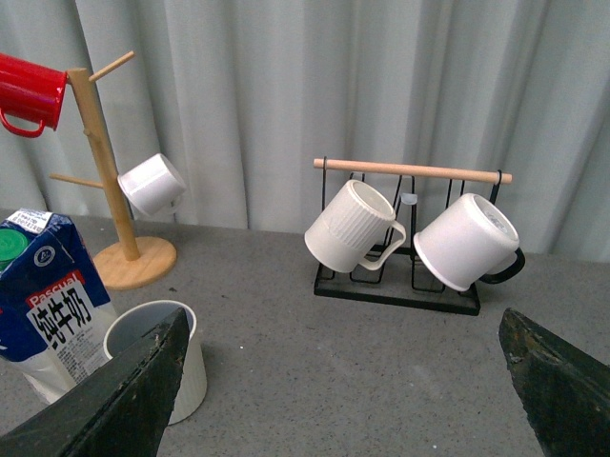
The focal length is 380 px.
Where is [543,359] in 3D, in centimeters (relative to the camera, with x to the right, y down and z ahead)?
(5.2, 2.8, 8.2)

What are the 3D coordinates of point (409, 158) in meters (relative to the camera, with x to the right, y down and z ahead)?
(0.161, -0.117, 0.591)

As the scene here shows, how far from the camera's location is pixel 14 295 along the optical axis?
0.881 ft

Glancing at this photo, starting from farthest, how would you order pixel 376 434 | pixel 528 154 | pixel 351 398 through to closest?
1. pixel 528 154
2. pixel 351 398
3. pixel 376 434

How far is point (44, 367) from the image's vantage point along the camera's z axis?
0.999 feet

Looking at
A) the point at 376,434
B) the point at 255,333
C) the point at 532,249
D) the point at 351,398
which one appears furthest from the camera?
the point at 532,249

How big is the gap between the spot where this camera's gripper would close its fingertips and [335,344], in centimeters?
37.8

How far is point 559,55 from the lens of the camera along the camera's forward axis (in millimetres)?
517

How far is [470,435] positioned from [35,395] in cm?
44.7

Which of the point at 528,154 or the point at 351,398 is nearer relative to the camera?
the point at 351,398

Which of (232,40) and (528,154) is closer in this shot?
(232,40)

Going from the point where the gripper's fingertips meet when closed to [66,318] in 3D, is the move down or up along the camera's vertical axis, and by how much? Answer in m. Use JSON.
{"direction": "down", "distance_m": 0.048}

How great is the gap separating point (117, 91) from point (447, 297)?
1.887 feet

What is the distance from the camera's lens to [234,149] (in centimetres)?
62.1

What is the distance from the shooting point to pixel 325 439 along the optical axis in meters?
0.358

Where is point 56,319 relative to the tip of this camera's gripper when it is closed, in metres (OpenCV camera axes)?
(-0.209, 0.047, 0.204)

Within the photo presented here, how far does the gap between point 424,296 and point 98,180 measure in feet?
1.948

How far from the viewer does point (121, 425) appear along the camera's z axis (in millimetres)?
69

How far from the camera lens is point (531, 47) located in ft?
1.720

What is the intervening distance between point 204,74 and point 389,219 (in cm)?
33.8

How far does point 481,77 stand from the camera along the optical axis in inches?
20.79

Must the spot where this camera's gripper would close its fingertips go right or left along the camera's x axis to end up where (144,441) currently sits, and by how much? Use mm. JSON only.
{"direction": "left", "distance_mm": 41}

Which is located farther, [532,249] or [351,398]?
[532,249]

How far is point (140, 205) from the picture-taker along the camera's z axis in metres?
0.521

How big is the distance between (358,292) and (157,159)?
13.35 inches

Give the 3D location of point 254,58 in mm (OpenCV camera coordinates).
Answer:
(-74, -254, 549)

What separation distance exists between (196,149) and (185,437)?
16.82 inches
